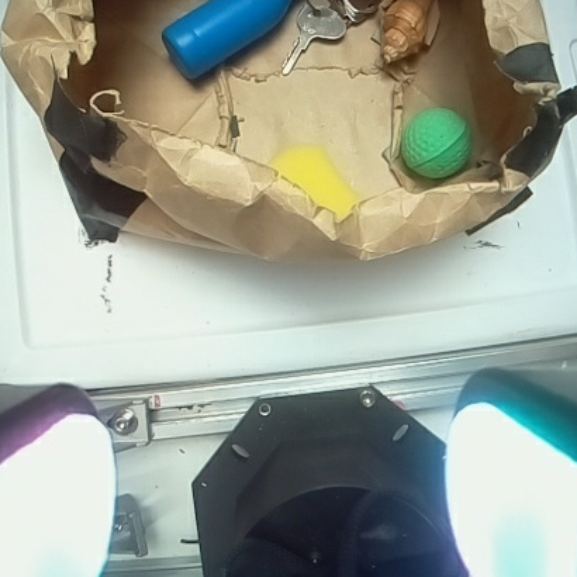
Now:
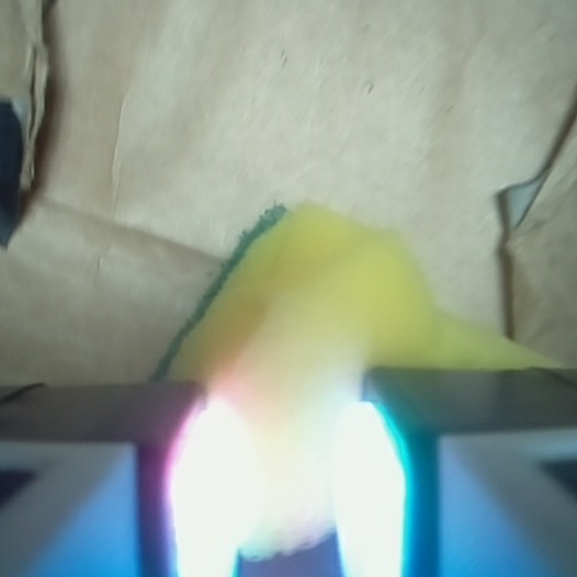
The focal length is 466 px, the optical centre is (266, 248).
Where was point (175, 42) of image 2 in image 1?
[272, 153]
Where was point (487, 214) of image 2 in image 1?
[380, 162]
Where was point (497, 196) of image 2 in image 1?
[381, 154]
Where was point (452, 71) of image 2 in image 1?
[351, 126]
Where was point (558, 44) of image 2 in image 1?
[379, 104]
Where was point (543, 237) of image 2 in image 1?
[399, 160]
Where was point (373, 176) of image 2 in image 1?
[342, 165]
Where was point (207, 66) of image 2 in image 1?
[283, 156]
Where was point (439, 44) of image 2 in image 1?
[344, 121]
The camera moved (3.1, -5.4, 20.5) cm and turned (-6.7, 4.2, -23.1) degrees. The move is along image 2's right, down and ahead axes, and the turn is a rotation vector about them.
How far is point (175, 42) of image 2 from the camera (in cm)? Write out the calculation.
Same point in image 1: (272, 153)
Lens distortion: small
With the camera's turn undone = (272, 153) rotated by (6.7, -4.2, 23.1) degrees = (287, 100)
Parallax in x = 287 - 175 = 112 px
Pixels from centre = 287 - 266 = 21 px
Depth = (focal length * move right - pixels from centre * move ahead) / parallax = (466 * 3.1 - 21 * 20.5) / 112 = (1444.6 - 430.5) / 112 = 1014.1 / 112 = 9.1 cm
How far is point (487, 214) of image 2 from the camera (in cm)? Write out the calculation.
Same point in image 1: (380, 162)
Lens distortion: small
With the camera's turn undone = (380, 162) rotated by (6.7, -4.2, 23.1) degrees = (383, 153)
Parallax in x = 383 - 487 = -104 px
Pixels from centre = 383 - 266 = 117 px
Depth = (focal length * move right - pixels from centre * move ahead) / parallax = (466 * 3.1 - 117 * 20.5) / (-104) = (1444.6 - 2398.5) / (-104) = -953.9 / (-104) = 9.2 cm
